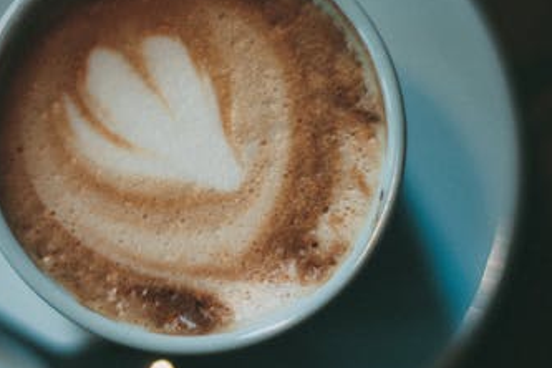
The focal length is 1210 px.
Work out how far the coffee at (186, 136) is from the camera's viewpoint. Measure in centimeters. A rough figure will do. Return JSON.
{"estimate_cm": 25}

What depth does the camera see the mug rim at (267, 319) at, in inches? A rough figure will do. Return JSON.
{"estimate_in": 9}

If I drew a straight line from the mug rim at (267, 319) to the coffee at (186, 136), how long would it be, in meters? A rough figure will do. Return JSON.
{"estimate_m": 0.04}

